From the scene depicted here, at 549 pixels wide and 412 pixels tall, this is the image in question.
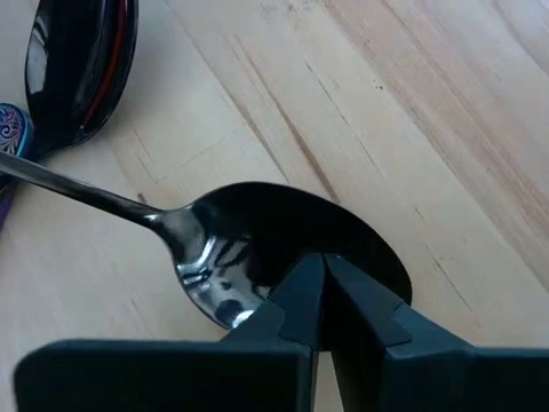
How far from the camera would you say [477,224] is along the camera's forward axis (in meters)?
0.10

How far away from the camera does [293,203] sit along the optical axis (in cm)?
9.5

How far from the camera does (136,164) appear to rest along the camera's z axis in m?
0.12

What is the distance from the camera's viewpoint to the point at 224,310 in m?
0.09

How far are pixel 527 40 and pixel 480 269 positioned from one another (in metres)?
0.07

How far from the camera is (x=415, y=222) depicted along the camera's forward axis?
103 mm

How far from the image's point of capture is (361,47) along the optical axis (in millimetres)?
111

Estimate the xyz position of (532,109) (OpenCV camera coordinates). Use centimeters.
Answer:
(7.3, -2.8, 10.2)

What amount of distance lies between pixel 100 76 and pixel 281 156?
0.06 metres

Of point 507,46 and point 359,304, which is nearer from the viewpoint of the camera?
point 359,304

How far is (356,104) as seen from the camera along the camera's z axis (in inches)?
4.28

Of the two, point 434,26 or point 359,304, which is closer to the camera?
point 359,304

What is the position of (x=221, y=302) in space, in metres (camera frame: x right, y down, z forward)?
(-0.013, 0.025, 0.094)

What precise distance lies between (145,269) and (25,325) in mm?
43

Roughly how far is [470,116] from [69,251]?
125 millimetres

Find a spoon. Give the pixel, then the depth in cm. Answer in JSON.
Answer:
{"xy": [261, 247], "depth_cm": 9.5}

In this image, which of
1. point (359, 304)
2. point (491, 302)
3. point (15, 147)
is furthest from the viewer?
point (15, 147)

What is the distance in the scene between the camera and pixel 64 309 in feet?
0.37
